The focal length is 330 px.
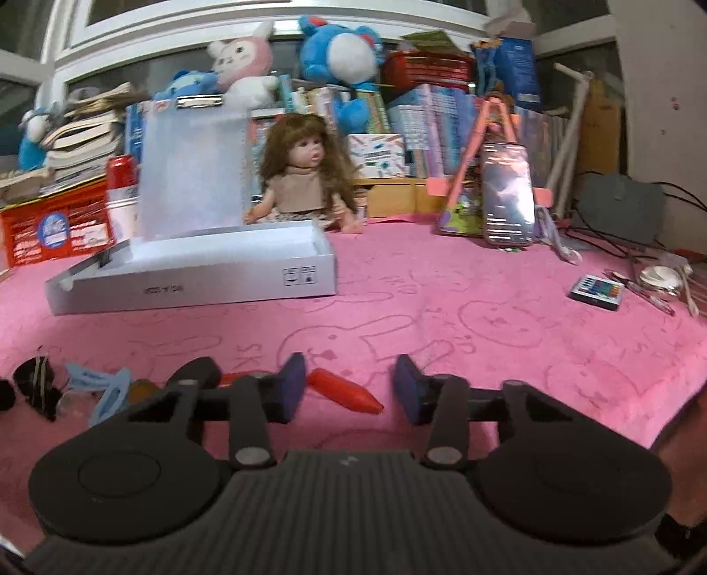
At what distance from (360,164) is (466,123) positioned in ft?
1.007

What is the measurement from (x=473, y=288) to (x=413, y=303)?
7.1 centimetres

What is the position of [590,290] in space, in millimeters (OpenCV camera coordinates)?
(239, 10, 263)

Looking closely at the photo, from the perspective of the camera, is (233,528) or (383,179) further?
(383,179)

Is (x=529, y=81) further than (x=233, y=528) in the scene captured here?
Yes

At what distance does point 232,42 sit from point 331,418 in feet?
2.812

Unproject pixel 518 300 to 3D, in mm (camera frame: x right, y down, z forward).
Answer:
(152, 17, 269)

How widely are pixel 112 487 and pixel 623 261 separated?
0.598 meters

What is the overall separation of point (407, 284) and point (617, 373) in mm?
207

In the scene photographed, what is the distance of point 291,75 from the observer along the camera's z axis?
0.687m

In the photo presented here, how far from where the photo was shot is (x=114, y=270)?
0.372m

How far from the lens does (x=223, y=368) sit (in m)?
0.180

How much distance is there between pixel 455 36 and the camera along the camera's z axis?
2.522 feet

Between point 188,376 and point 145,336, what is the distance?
0.113 metres

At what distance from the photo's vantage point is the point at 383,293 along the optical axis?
0.956 ft

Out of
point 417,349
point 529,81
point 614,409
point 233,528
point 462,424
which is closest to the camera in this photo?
point 233,528

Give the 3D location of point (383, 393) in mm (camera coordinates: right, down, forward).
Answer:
(18, 57, 161)

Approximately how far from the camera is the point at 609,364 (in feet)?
0.522

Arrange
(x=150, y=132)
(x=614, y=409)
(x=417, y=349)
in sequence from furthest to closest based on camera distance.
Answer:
1. (x=150, y=132)
2. (x=417, y=349)
3. (x=614, y=409)

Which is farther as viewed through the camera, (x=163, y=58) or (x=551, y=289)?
(x=163, y=58)

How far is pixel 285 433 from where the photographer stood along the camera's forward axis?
0.437 feet

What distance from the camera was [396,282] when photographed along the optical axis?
319 millimetres

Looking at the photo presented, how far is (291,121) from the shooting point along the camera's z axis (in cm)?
52.7
